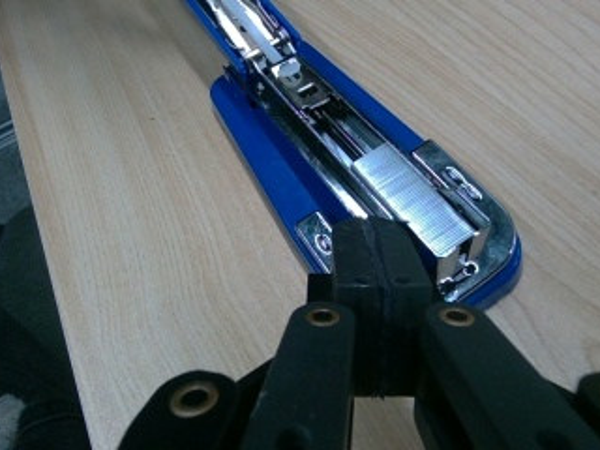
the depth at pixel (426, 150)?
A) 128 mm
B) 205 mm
A
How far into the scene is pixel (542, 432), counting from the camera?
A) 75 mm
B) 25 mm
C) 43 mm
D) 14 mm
C
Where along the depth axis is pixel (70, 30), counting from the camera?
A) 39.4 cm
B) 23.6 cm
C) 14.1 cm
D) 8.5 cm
B
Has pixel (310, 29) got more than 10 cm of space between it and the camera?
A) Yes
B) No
A
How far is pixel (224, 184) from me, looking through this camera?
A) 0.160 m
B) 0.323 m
A
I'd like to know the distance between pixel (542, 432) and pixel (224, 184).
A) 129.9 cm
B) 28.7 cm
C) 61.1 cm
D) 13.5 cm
D
